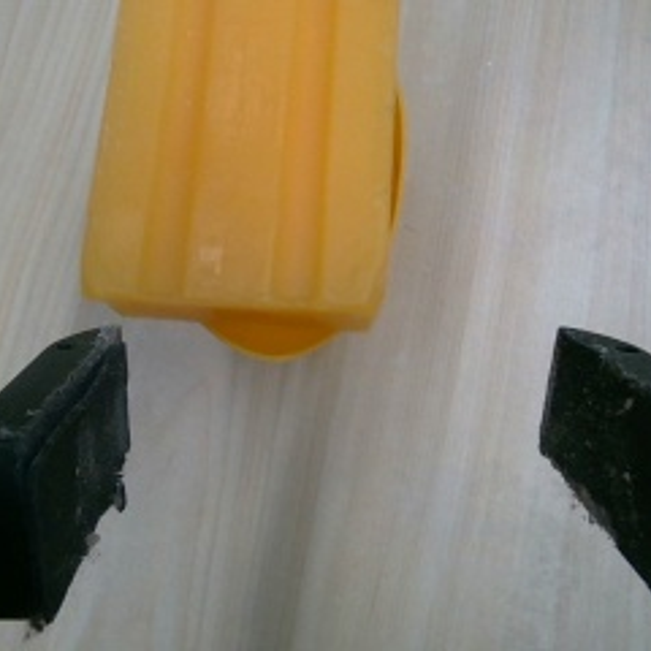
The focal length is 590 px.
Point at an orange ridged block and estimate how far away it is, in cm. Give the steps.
Position in the image: (242, 202)
Opposite edges: (96, 179), (394, 179)
Size in pixels = 394 - 96 = 298 px
True size ≈ 6.9 cm
Distance = focal length × true size / size in pixels = 590 × 6.9 / 298 = 13.7 cm
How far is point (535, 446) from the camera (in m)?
0.199
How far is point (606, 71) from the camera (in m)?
0.221
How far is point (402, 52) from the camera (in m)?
0.231
